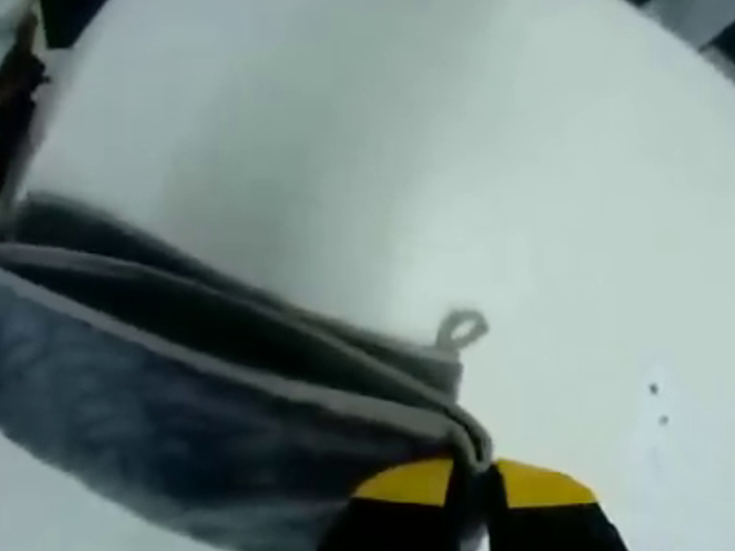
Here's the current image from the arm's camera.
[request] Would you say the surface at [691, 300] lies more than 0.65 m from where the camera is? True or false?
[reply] False
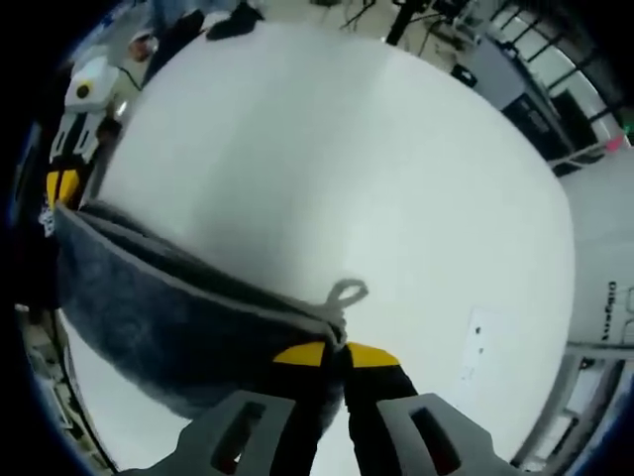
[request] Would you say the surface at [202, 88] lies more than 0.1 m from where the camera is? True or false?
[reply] True
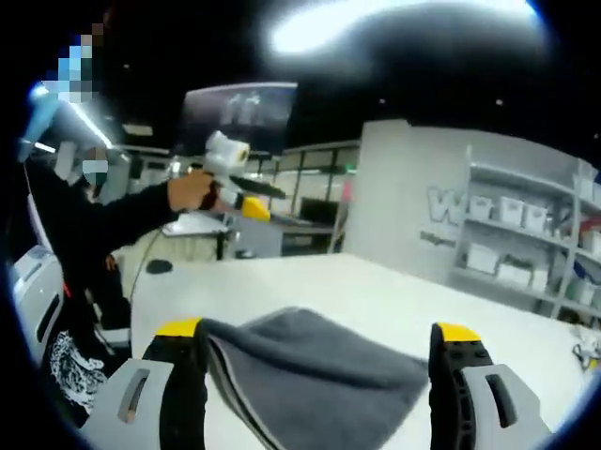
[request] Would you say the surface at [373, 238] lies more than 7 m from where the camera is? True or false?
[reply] False
